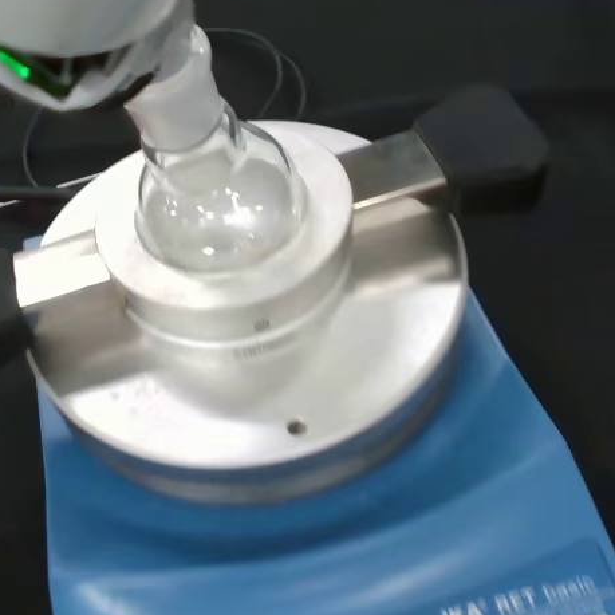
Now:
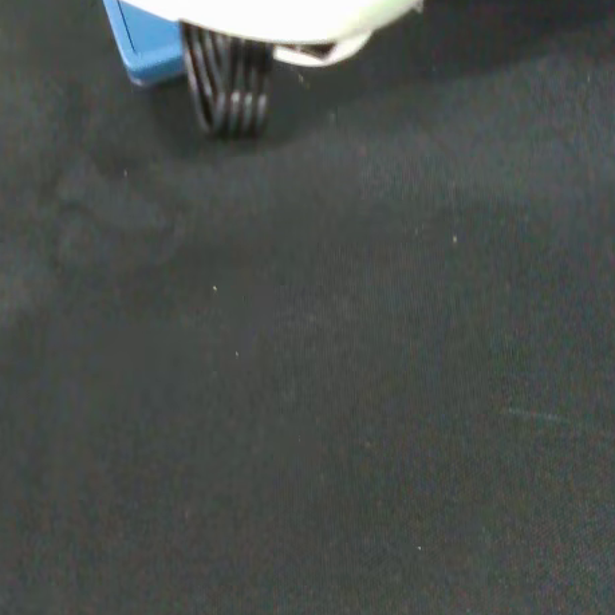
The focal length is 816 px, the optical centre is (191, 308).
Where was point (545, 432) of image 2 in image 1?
out of view
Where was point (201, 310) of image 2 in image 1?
out of view
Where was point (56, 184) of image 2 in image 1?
out of view
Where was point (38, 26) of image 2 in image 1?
out of view
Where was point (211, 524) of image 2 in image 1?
out of view
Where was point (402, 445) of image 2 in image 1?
out of view
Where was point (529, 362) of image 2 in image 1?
out of view
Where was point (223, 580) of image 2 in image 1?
out of view
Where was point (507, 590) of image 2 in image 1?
out of view
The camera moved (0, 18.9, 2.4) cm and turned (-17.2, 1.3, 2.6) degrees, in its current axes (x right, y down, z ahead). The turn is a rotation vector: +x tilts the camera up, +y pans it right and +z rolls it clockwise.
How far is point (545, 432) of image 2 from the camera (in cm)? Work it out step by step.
Same point in image 1: out of view, so can't triangulate
Depth: about 19.9 cm
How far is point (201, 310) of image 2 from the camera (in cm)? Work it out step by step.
Same point in image 1: out of view, so can't triangulate
Depth: about 22.2 cm
